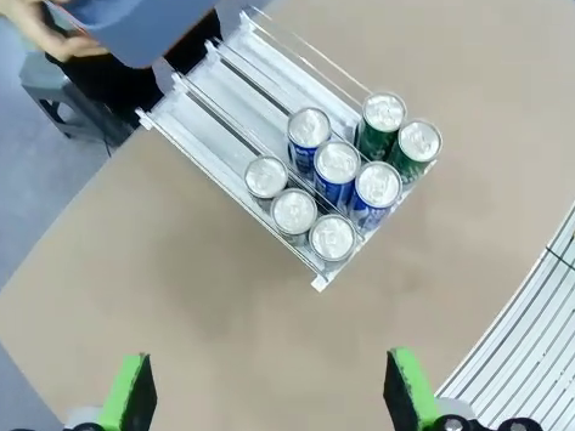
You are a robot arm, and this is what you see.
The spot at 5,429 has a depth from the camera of 138 cm.
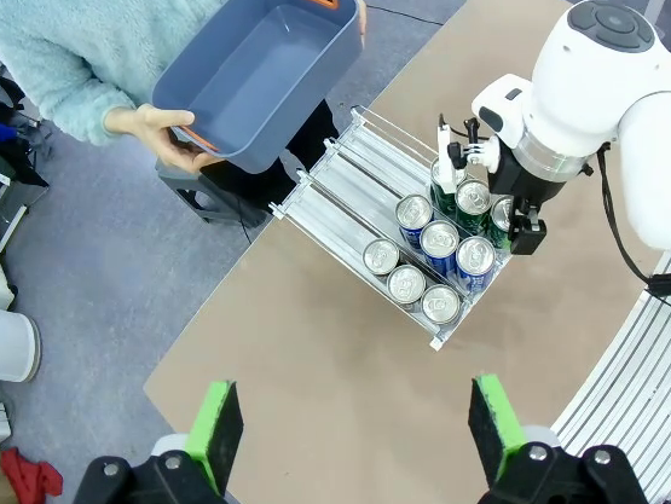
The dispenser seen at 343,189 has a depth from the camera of 76 cm.
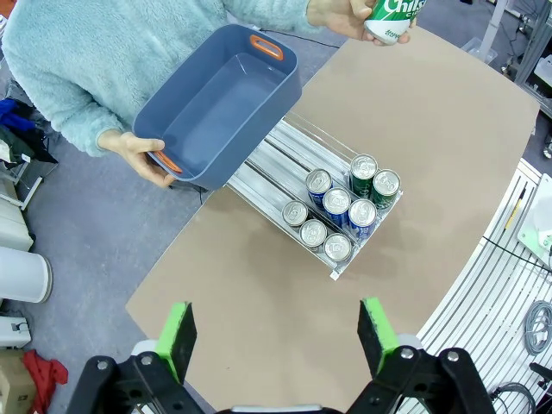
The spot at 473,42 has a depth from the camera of 164 cm.
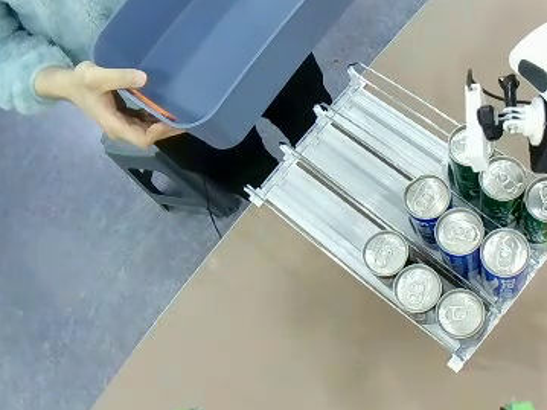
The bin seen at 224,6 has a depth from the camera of 68 cm.
